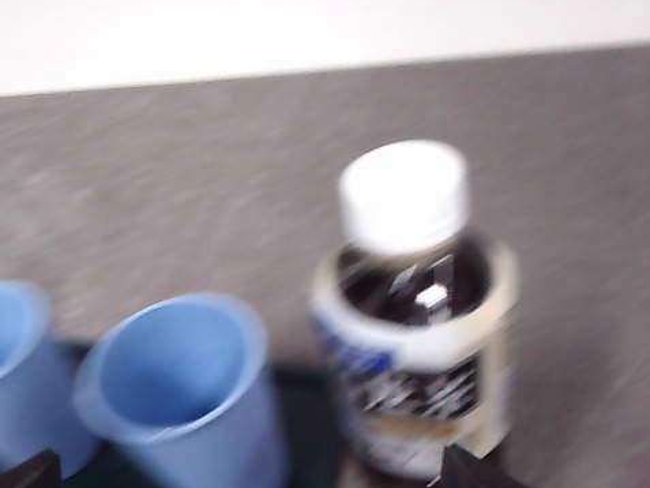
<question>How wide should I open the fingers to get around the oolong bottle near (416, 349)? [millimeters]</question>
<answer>around 60 mm</answer>
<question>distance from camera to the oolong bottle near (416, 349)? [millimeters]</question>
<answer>around 178 mm</answer>
